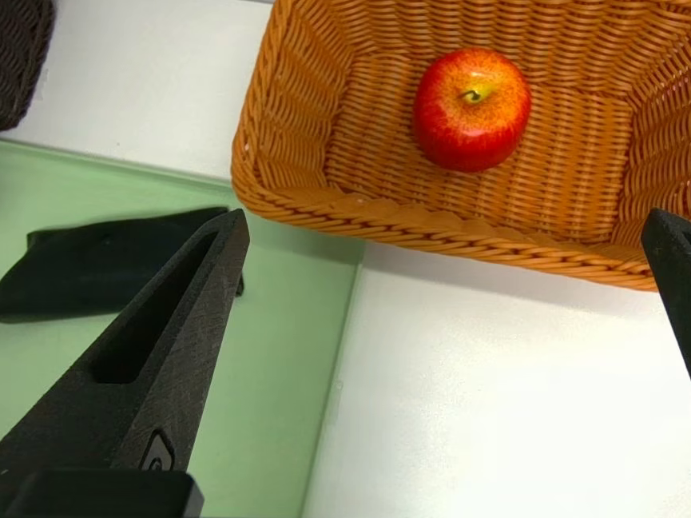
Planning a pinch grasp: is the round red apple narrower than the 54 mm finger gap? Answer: no
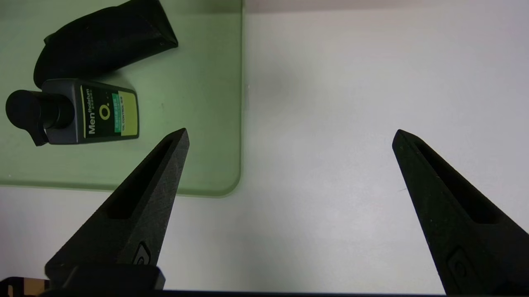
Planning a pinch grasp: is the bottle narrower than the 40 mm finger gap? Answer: no
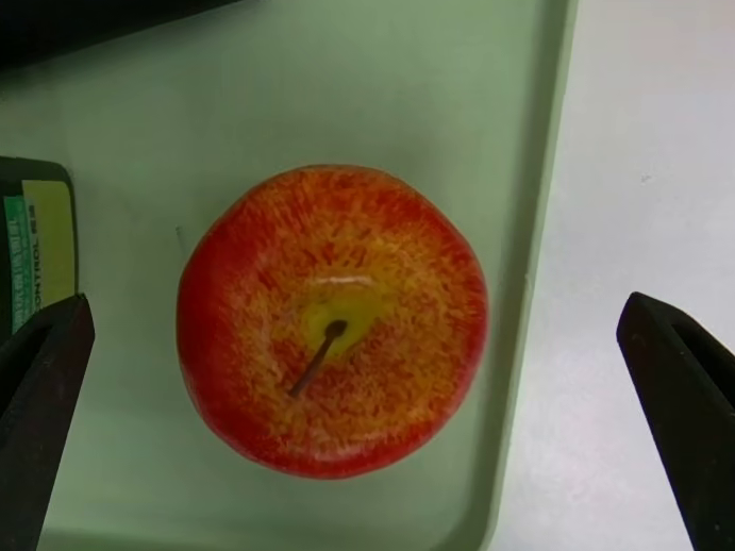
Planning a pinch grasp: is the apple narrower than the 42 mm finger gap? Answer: no
